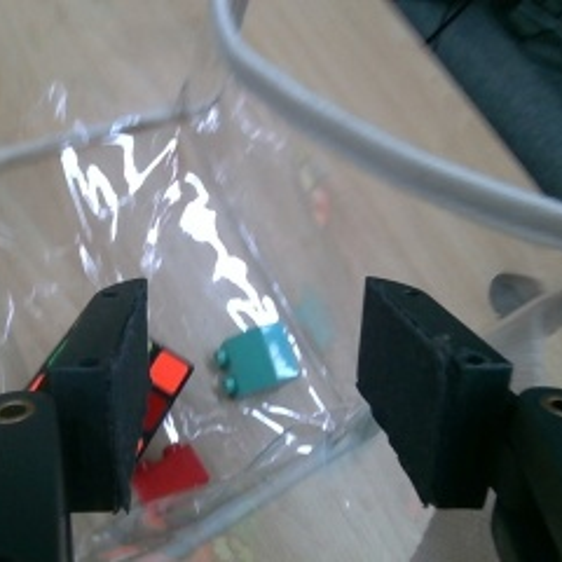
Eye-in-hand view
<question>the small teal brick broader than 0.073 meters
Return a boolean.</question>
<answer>False</answer>
